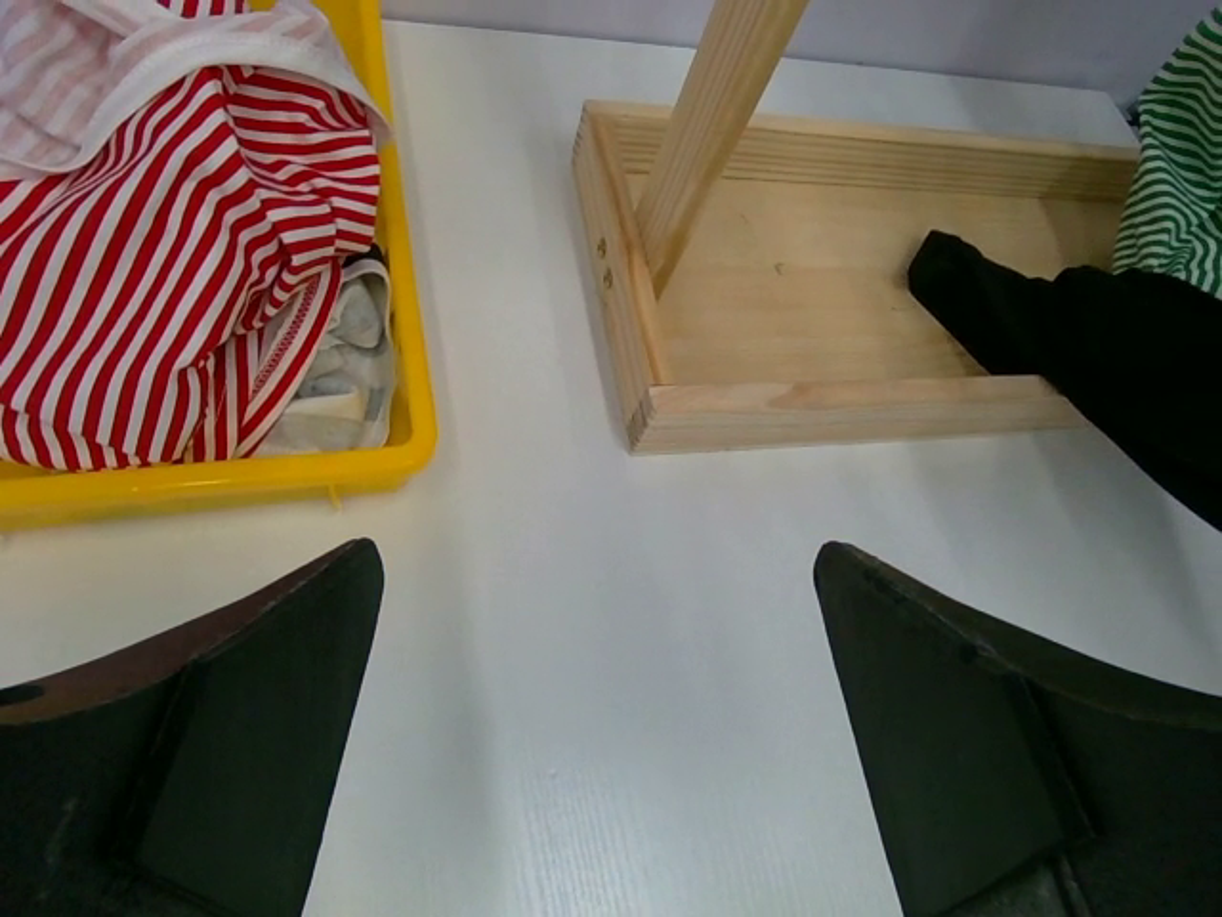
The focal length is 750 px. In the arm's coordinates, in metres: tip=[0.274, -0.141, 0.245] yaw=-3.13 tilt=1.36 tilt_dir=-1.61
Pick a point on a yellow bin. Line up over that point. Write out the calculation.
Yellow bin: at (35, 497)
Spot straight below the gripper: (489, 731)
Gap right in the picture ≈ -0.195 m
Gap up in the picture ≈ 0.073 m
Picture right, in the arm's axes = (cos(yaw), sin(yaw)) = (cos(-3.13), sin(-3.13)) = (-1.000, -0.012)
Picture up, in the arm's axes = (-sin(yaw), cos(yaw)) = (0.012, -1.000)
Move = gap right · picture right + gap up · picture up = -0.195 · (-1.000, -0.012) + 0.073 · (0.012, -1.000) = (0.196, -0.071) m
Target = tip + move = (0.274, -0.141) + (0.196, -0.071) = (0.470, -0.212) m
Distance to move = √(0.196² + (-0.071)²) = 0.208 m
Lined up to begin with (within 0.02 m)? 0.208 ≥ 0.02, so no
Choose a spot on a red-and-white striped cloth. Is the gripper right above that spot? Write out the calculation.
Red-and-white striped cloth: at (176, 237)
Spot straight below the gripper: (489, 731)
Gap right in the picture ≈ -0.146 m
Gap up in the picture ≈ 0.155 m
Picture right, in the arm's axes = (cos(yaw), sin(yaw)) = (cos(-3.13), sin(-3.13)) = (-1.000, -0.012)
Picture up, in the arm's axes = (-sin(yaw), cos(yaw)) = (0.012, -1.000)
Move = gap right · picture right + gap up · picture up = -0.146 · (-1.000, -0.012) + 0.155 · (0.012, -1.000) = (0.148, -0.153) m
Target = tip + move = (0.274, -0.141) + (0.148, -0.153) = (0.422, -0.294) m
Distance to move = √(0.148² + (-0.153)²) = 0.213 m
Lined up (within 0.02 m)? 0.213 ≥ 0.02, so no
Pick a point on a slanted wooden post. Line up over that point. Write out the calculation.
Slanted wooden post: at (745, 39)
Spot straight below the gripper: (489, 731)
Gap right in the picture ≈ 0.065 m
Gap up in the picture ≈ 0.252 m
Picture right, in the arm's axes = (cos(yaw), sin(yaw)) = (cos(-3.13), sin(-3.13)) = (-1.000, -0.012)
Picture up, in the arm's axes = (-sin(yaw), cos(yaw)) = (0.012, -1.000)
Move = gap right · picture right + gap up · picture up = 0.065 · (-1.000, -0.012) + 0.252 · (0.012, -1.000) = (-0.062, -0.253) m
Target = tip + move = (0.274, -0.141) + (-0.062, -0.253) = (0.212, -0.394) m
Distance to move = √((-0.062)² + (-0.253)²) = 0.260 m
Lined up to begin with (within 0.02 m)? 0.260 ≥ 0.02, so no
